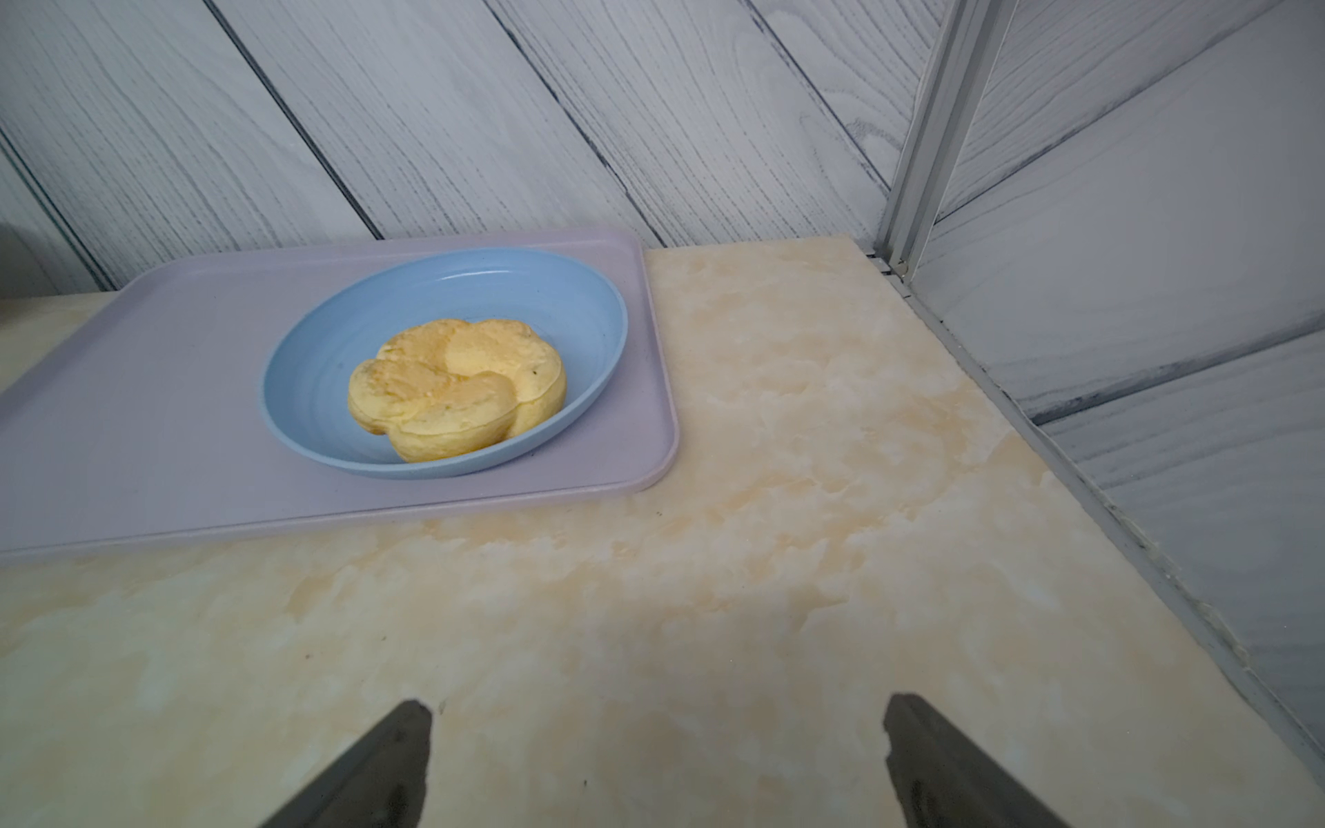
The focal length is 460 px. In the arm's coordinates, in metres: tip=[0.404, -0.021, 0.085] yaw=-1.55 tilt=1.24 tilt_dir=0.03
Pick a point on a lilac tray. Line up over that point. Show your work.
Lilac tray: at (144, 430)
Going straight down, the gripper lands at: (660, 786)
Gap right in the picture ~ -0.283 m
Gap up in the picture ~ 0.147 m
Picture right, in the arm's axes = (cos(yaw), sin(yaw)) = (cos(-1.55), sin(-1.55)) = (0.021, -1.000)
Picture up, in the arm's axes = (-sin(yaw), cos(yaw)) = (1.000, 0.021)
Move = gap right * picture right + gap up * picture up = -0.283 * (0.021, -1.000) + 0.147 * (1.000, 0.021) = (0.141, 0.286) m
Target = tip + move = (0.404, -0.021) + (0.141, 0.286) = (0.545, 0.265) m
Length of the move = sqrt(0.141**2 + 0.286**2) = 0.319 m
Lined up already (within 0.02 m)? 0.319 >= 0.02, so no
